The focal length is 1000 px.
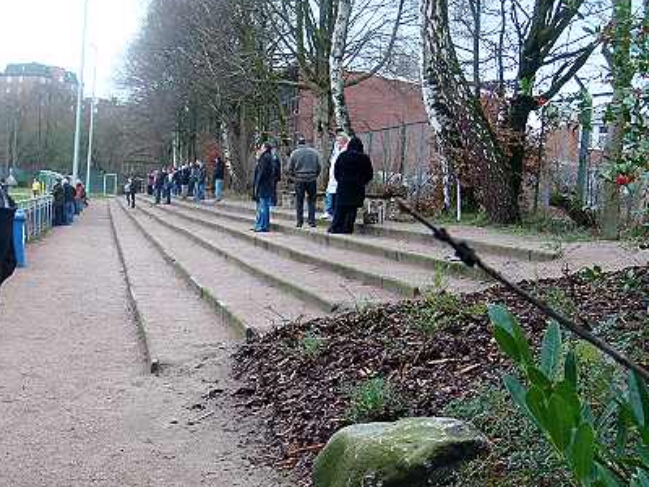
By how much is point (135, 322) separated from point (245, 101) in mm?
26903

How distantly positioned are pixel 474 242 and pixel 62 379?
5.12 meters

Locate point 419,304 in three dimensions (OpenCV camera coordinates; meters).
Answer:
(0.75, 0.48, 7.93)

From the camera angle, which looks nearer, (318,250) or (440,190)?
(318,250)

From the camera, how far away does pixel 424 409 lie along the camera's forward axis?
18.7 feet

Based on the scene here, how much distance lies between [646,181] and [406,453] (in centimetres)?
196

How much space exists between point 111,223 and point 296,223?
19.6m

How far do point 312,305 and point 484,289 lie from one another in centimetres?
228

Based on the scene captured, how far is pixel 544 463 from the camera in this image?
377cm

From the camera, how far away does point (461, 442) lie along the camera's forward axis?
4.68 m

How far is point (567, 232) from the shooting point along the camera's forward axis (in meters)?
13.4

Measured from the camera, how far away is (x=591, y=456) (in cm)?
181

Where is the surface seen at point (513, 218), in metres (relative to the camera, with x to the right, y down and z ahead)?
(2.85, -0.38, 15.23)

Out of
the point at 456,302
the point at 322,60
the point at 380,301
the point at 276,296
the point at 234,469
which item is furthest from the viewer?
the point at 322,60

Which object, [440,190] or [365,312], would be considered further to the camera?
[440,190]

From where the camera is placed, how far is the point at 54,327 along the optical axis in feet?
38.5

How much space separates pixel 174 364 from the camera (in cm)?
875

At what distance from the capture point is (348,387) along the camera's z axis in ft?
21.3

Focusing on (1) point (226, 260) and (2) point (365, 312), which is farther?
(1) point (226, 260)

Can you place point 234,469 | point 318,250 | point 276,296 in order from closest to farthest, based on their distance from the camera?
point 234,469 → point 276,296 → point 318,250

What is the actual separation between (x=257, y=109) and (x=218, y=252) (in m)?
23.3

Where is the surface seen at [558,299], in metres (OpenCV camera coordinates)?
(1.51, 0.36, 6.49)

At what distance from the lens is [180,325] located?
418 inches
